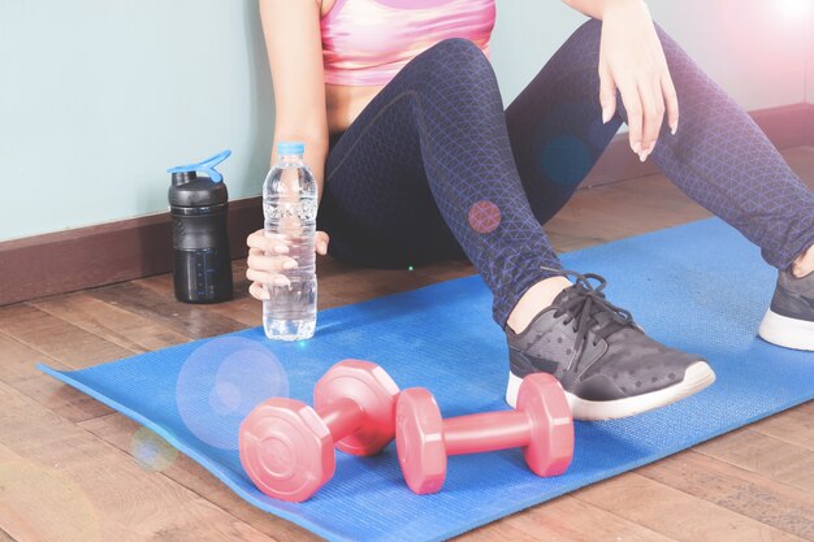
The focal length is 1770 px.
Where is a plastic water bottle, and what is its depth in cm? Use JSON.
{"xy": [299, 241], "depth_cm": 220.7}
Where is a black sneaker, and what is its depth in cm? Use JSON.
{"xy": [601, 358], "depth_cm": 181.4}
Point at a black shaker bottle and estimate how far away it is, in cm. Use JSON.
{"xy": [200, 232], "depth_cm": 232.4}
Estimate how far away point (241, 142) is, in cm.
255.5
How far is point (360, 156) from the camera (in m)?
2.179
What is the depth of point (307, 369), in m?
2.034
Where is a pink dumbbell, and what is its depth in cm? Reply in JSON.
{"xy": [484, 432], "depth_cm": 170.7}
